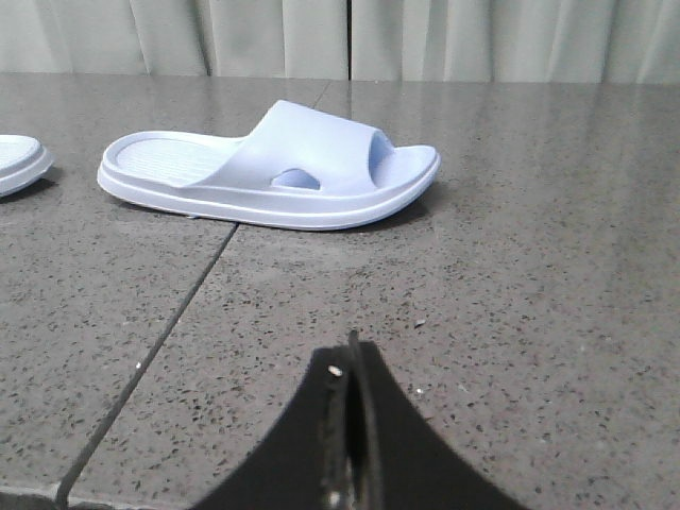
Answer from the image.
How far from the camera would you say the spot at pixel (571, 159) is? (Unit: centimeters)
=> 43.4 cm
Report the depth value at the spot at pixel (640, 167). (Unit: centimeters)
=> 41.7 cm
Estimate how far the spot at pixel (573, 292) lies from the spot at pixel (602, 408) in the physical scene. (Unit: centimeters)
=> 8.0 cm
